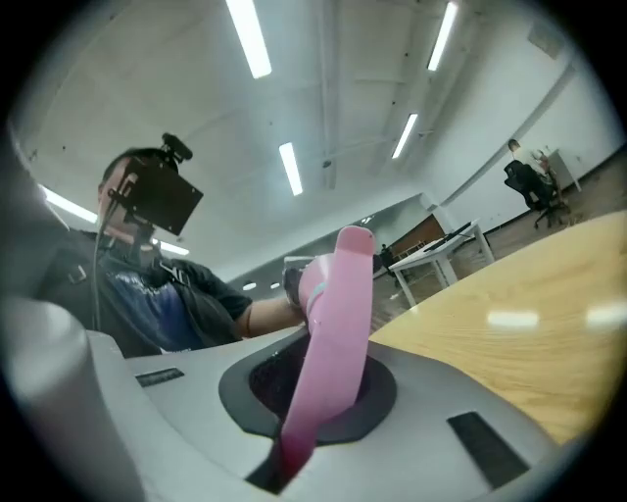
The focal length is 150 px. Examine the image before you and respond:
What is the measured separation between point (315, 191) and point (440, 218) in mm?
4949

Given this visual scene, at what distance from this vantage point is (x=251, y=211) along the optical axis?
4.084 m

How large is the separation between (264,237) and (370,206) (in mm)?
3905

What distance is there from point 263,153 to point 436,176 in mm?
5776

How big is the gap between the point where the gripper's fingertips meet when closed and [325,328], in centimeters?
4.9

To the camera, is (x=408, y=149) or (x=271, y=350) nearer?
(x=271, y=350)

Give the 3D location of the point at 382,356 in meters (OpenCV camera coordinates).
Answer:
(0.035, 0.053, 0.061)

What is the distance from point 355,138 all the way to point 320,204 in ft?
7.573

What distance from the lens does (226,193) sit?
130.67 inches

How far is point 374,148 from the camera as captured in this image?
381.0 centimetres

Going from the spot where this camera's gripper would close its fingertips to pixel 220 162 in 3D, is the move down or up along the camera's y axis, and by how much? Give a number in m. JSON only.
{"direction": "up", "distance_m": 2.002}

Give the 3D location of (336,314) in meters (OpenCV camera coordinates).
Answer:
(0.012, 0.030, 0.067)

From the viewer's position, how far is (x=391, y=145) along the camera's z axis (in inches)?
151.99

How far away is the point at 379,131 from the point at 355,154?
1012 mm

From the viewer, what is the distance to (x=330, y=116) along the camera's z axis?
8.796 feet

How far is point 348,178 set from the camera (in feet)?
14.967

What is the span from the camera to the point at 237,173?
3038mm

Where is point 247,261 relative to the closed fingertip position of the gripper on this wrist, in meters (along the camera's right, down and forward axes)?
(-2.240, 0.301, 4.808)

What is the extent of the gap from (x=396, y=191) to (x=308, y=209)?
3432 millimetres

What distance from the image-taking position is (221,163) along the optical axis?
2684 mm

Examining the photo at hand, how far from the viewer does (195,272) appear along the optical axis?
0.313m

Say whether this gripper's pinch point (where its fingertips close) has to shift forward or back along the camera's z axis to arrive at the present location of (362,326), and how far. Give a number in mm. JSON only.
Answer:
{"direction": "back", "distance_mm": 43}

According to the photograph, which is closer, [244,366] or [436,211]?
[244,366]

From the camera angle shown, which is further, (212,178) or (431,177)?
(431,177)

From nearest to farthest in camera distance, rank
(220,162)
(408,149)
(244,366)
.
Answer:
(244,366), (220,162), (408,149)

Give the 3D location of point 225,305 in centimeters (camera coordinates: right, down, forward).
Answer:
(-22.1, 14.0, 33.8)

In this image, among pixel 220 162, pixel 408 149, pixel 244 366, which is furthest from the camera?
pixel 408 149
